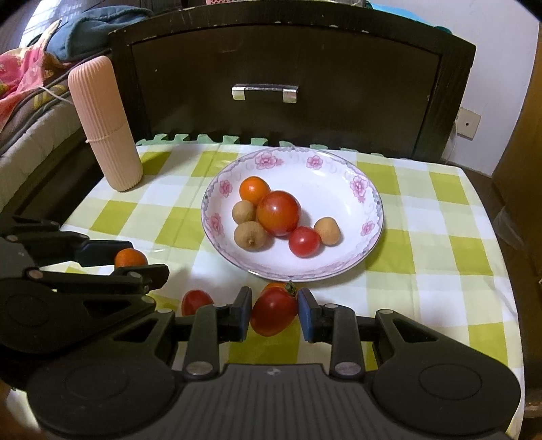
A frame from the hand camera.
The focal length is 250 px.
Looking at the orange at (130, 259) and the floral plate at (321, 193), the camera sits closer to the orange.
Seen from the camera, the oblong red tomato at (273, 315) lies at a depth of 13.5 centimeters.
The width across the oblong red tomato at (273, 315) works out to 2.3 centimeters.
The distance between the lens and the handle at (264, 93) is 30.3 centimeters.
